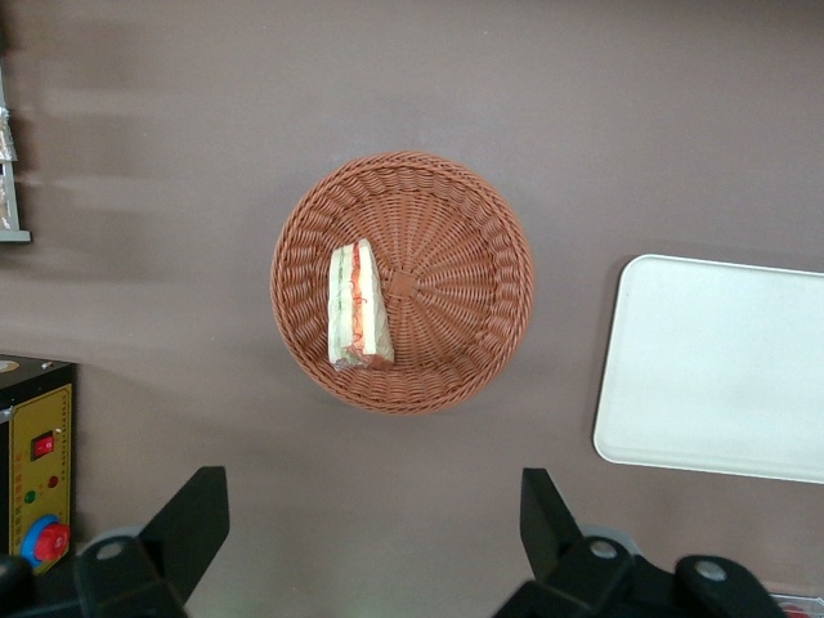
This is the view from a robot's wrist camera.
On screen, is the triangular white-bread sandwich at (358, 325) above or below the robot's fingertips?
above
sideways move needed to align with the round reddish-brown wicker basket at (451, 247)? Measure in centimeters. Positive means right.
5.6
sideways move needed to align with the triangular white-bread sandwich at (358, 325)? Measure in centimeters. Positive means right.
-4.3
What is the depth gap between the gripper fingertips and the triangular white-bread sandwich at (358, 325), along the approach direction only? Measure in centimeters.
34.3
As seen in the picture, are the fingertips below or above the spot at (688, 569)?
above
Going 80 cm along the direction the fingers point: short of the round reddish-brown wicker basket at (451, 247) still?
nope
